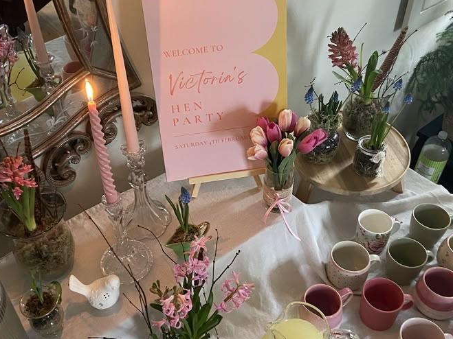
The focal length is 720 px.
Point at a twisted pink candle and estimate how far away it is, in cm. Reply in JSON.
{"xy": [101, 150], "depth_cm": 100.0}
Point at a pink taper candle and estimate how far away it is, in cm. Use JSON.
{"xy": [119, 64], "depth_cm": 99.8}
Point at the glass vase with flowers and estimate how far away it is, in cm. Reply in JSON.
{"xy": [187, 322], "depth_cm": 100.3}
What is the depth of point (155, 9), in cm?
108.6
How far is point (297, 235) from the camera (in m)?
1.241
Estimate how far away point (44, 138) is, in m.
1.156
